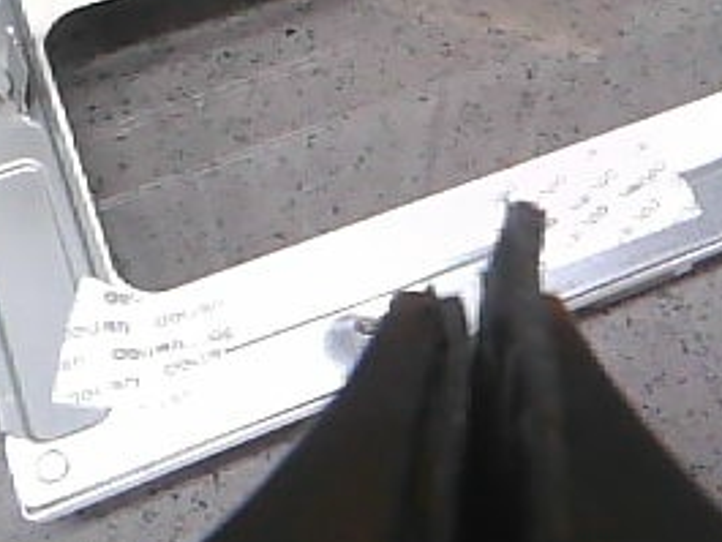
- From the camera, how far is the spot at (x=164, y=273)?
- ~37.1 centimeters
- How far is the spot at (x=418, y=170) from where the picture was taken?
- ~38.0 centimeters
- which is deeper the spot at (x=151, y=246) or the spot at (x=271, y=497)
- the spot at (x=151, y=246)
- What's the depth of the spot at (x=50, y=42) in this frame?
- ~36.5 centimeters
- The spot at (x=499, y=115) is how far from the camera?
- ~38.7 centimeters
- does the spot at (x=636, y=257) sit further than 52 centimeters away from the lens
- no
